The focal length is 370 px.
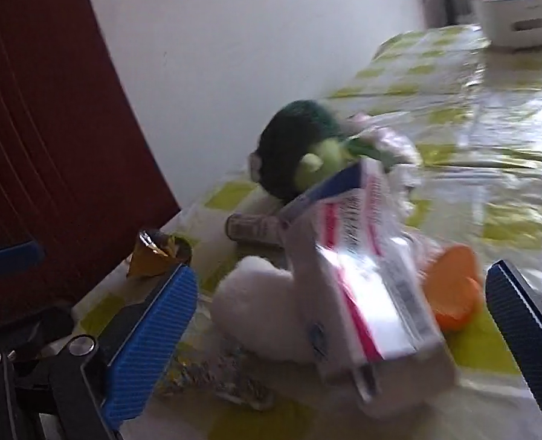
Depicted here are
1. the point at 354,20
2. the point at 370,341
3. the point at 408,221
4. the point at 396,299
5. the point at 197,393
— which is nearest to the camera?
the point at 370,341

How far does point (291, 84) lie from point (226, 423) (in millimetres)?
806

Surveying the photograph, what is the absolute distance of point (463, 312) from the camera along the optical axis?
7.44 inches

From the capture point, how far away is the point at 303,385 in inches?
9.00

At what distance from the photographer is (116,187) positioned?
0.443m

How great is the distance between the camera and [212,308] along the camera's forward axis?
0.267 meters

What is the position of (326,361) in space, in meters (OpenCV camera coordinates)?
(0.025, 0.072, 0.178)

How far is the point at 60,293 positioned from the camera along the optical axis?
1.360 feet

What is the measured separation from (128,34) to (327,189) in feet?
1.744

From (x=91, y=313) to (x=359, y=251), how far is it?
0.323m

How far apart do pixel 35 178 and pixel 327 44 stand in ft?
2.805

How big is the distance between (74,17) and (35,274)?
0.304 metres

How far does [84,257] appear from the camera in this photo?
0.431 m

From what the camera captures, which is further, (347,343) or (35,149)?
(35,149)

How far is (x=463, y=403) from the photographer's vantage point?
0.173 metres

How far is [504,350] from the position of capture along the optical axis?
185 millimetres

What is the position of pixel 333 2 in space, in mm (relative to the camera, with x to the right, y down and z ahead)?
(163, -633, 941)

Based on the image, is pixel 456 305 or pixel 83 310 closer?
pixel 456 305

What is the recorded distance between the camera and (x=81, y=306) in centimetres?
39.5

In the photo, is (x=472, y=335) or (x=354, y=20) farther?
(x=354, y=20)

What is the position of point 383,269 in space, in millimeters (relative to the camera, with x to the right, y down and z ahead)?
(61, 28, 198)

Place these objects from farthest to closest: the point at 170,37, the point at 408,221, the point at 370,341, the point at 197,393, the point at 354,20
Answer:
the point at 354,20
the point at 170,37
the point at 408,221
the point at 197,393
the point at 370,341

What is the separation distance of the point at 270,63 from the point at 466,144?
566 millimetres
